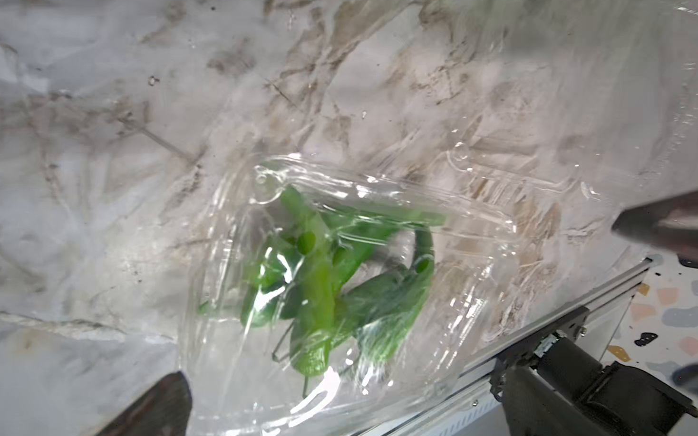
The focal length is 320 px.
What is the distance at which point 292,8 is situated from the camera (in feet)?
0.465

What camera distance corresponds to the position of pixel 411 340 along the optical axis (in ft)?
0.982

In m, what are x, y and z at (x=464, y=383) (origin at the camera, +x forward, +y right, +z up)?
(0.399, 0.141, -0.189)

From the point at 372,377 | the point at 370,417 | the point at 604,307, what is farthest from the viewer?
the point at 604,307

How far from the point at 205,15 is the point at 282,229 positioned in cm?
10.1

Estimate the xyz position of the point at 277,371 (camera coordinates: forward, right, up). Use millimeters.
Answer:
(231, -50, -102)

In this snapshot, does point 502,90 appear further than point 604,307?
No

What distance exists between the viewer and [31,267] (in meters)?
0.135

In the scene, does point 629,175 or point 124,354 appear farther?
point 629,175

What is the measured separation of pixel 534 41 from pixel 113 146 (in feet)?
0.862

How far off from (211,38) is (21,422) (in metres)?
0.194

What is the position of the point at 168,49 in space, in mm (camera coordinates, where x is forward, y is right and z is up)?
(127, -73, 64)

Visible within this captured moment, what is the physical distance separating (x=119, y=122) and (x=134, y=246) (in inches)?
2.14

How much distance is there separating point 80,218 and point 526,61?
0.917 ft

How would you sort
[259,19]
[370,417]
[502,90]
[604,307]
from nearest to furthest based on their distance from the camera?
[259,19], [502,90], [370,417], [604,307]

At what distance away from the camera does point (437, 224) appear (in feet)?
0.826

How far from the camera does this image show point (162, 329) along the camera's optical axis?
175 mm

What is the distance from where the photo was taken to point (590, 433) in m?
0.070

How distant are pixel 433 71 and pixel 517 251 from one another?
217 millimetres

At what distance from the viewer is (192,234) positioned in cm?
16.2

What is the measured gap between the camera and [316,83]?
16.1 cm

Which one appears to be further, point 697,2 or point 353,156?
point 697,2

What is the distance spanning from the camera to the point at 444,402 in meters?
0.389
